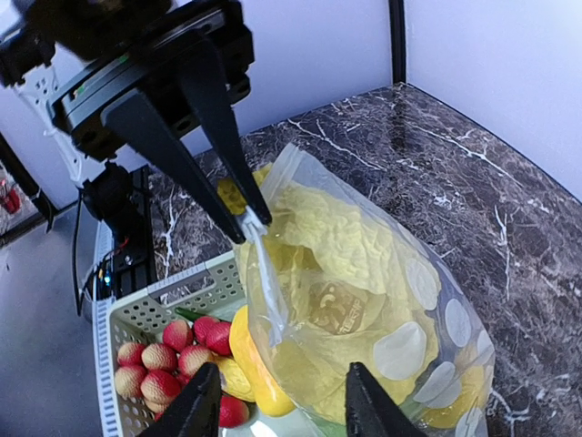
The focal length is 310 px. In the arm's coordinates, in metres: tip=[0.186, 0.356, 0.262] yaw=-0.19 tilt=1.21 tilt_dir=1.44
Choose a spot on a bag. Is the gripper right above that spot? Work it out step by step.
Bag: pixel (344, 289)
Where the gripper would land: (302, 403)
Offset right in the image ≈ 0.024 m
Offset up in the image ≈ 0.043 m
Image right, in the arm's axes = (cos(yaw), sin(yaw)) = (cos(-0.19), sin(-0.19)) = (0.982, -0.189)
Image up, in the arm's axes = (-sin(yaw), cos(yaw)) = (0.189, 0.982)
Move = offset right × image right + offset up × image up = 0.024 × (0.982, -0.189) + 0.043 × (0.189, 0.982) = (0.032, 0.038) m
Target = tip + move = (0.186, 0.356) + (0.032, 0.038) = (0.218, 0.394) m
Distance to move = √(0.032² + 0.038²) = 0.050 m
Lined up (within 0.02 m)? 0.050 ≥ 0.02, so no
